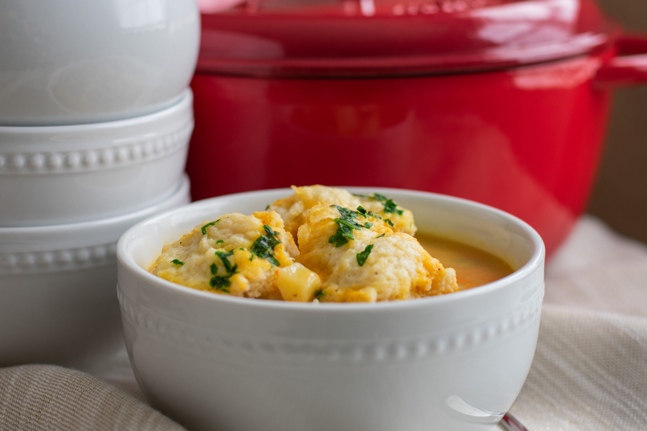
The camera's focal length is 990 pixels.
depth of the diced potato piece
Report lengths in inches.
11.8 inches
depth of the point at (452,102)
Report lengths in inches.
16.9 inches
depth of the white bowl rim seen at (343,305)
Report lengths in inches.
11.1 inches
